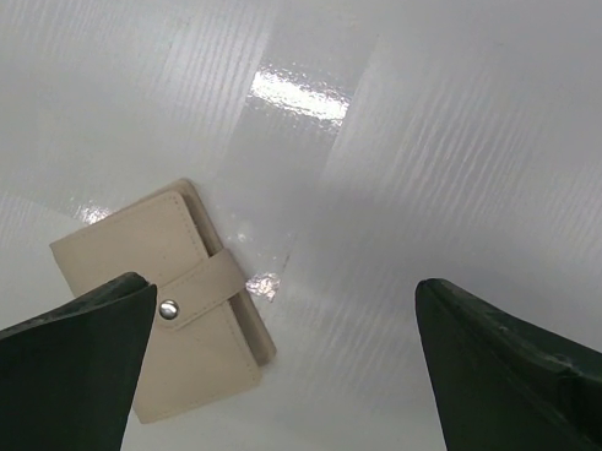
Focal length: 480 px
Q1. In this picture, how far from the camera is the point at 489,183?
Options: 1099 mm | 505 mm | 232 mm
A1. 232 mm

Q2. What distance is the point at 481,283 from the camera at?
Options: 64 mm | 124 mm | 456 mm | 237 mm
A2. 237 mm

Q3. Would you say the point at 590,224 sits under 150 mm away from the camera?
Options: Yes | No
A3. No

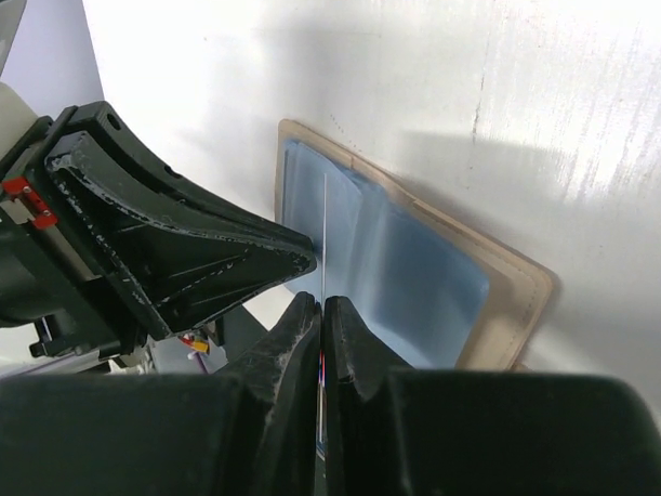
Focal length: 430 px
Q4. In this picture, how far from the camera is the point at 452,174?
Options: 156 mm | 258 mm
A4. 156 mm

Q5. What distance is the point at 186,242 from the camera at?
Options: 388 mm | 190 mm
A5. 190 mm

Q6. Would you say the point at 567,18 sits under 47 mm away from the camera?
Options: No | Yes
A6. No

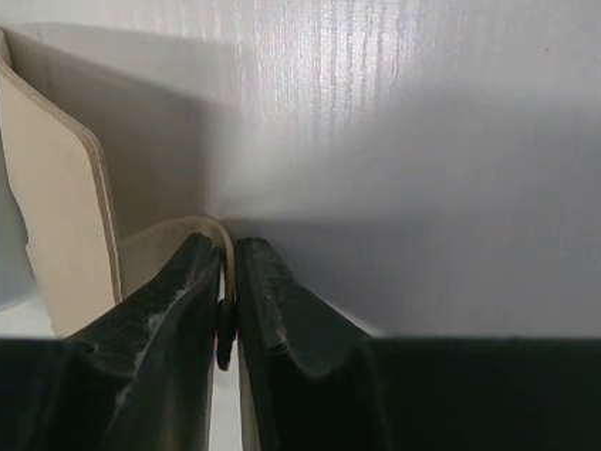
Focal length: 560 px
Q7. In this picture, how far from the camera is the point at 176,44?
Options: 129 mm | 273 mm
A7. 129 mm

Q8. What distance is the point at 586,193 from the camera at?
Options: 104 mm | 159 mm | 372 mm | 243 mm
A8. 104 mm

Q9. Would you say the point at 567,102 sits under 40 mm away from the camera?
Options: Yes | No
A9. No

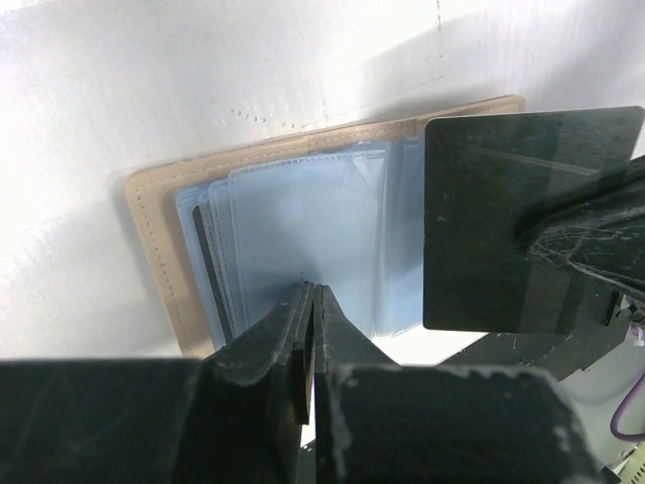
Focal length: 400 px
Q10. In this picture, how far from the camera is the point at 234,359?
Options: 138 mm | 452 mm | 249 mm | 76 mm
A10. 76 mm

Q11. What distance is the point at 77,354 from the camera at?
Options: 67 mm | 264 mm | 132 mm
A11. 132 mm

Q12. Would you say the point at 377,152 sits under 300 mm away from the camera?
Options: Yes | No
A12. Yes

